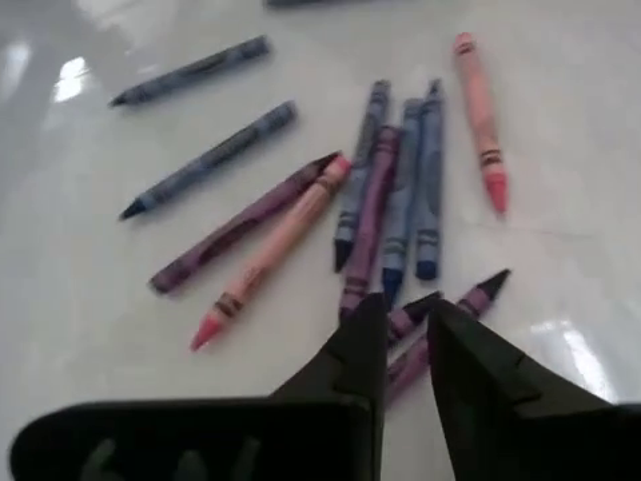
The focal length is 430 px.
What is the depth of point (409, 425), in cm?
13.7
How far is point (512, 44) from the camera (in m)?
0.20
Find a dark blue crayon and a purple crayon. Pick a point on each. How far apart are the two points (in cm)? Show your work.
Dark blue crayon: pixel (253, 48), depth ≈ 22.5 cm
Purple crayon: pixel (287, 191), depth ≈ 18.6 cm
Offset across the image ≈ 8.4 cm
Depth offset = 22.5 - 18.6 = 3.9 cm
Total distance = √(offset across the image² + depth offset²) = √(8.4² + 3.9²) = 9.3 cm
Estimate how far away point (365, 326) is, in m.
0.09
